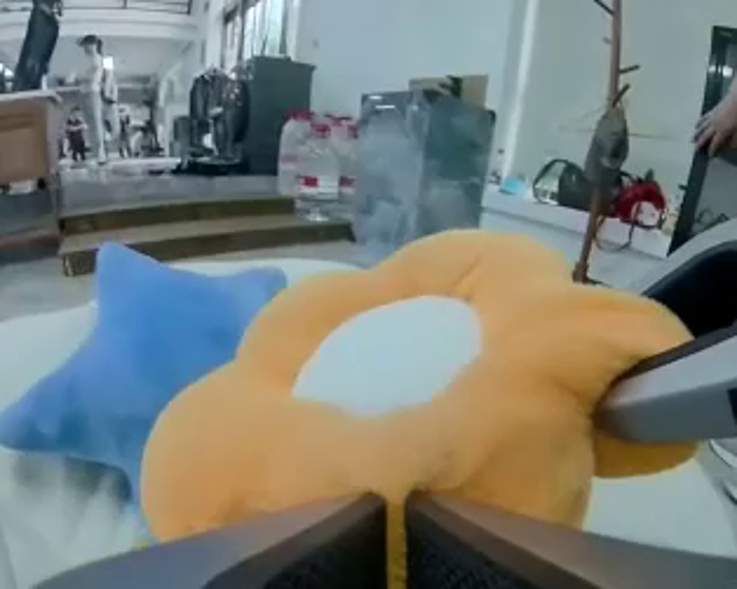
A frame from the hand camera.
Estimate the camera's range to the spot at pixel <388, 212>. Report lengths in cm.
About 177.7 centimeters.

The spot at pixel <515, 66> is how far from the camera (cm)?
Its depth is about 166.1 centimeters.

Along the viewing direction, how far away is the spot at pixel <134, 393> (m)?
About 0.257 meters from the camera.

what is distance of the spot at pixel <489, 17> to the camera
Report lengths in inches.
Estimated at 64.0 inches.

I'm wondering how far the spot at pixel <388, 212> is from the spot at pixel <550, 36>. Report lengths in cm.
Best guess: 130.1 centimeters.

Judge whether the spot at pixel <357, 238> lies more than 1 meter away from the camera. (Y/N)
Y.

